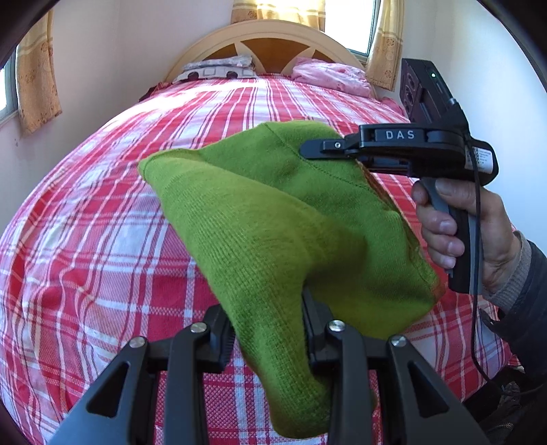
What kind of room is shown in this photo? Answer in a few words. A bedroom
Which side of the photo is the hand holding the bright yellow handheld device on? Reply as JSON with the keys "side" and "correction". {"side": "right", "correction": "The handheld device is black, not bright yellow."}
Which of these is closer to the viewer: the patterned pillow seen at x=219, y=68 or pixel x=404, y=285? Pixel x=404, y=285.
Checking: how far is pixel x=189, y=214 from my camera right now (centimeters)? Approx. 12.1 cm.
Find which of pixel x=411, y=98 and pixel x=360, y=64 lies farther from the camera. Pixel x=360, y=64.
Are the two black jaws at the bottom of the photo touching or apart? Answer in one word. Apart
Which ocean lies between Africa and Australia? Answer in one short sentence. The Indian Ocean lies between Africa and Australia.
